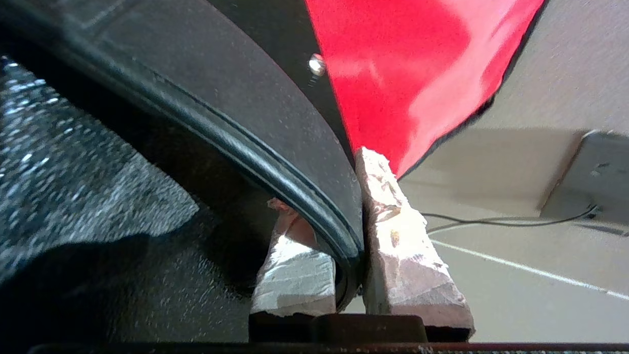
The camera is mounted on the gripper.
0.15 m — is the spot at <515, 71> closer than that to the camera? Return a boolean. false
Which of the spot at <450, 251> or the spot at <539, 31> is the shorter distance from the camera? spot at <539, 31>
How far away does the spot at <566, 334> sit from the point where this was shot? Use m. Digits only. 0.540
